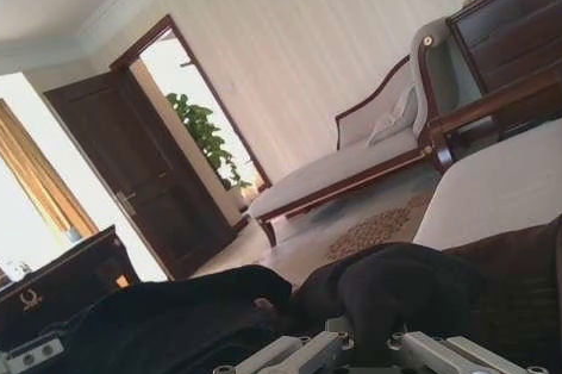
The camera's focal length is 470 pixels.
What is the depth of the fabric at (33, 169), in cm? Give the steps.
True span ≈ 28.4 cm
Edge pixels: (18, 180), (47, 160)
Span in pixels = √((47 - 18)² + (180 - 160)²) = 35 px
Distance = focal length × true span / span in pixels = 470 × 28.4 / 35 = 381.4 cm
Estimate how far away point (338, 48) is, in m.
3.542
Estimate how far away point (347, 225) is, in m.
3.180
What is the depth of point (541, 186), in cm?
102.1
